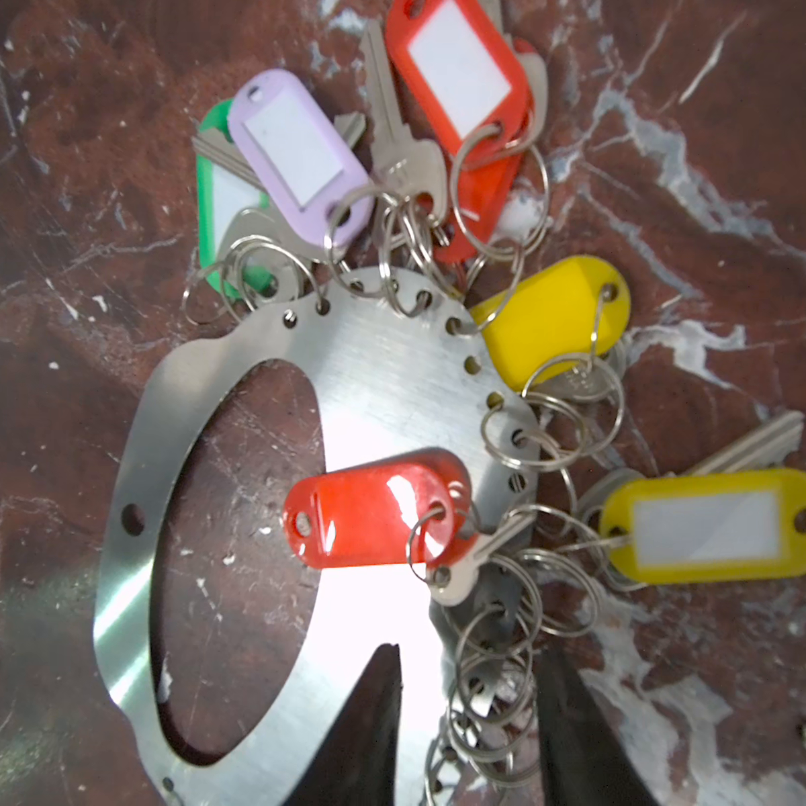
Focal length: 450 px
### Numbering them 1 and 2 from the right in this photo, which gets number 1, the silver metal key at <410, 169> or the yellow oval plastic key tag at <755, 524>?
the yellow oval plastic key tag

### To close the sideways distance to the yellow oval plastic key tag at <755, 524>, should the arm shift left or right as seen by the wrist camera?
right

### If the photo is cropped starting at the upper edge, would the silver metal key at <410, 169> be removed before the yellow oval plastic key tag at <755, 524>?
yes

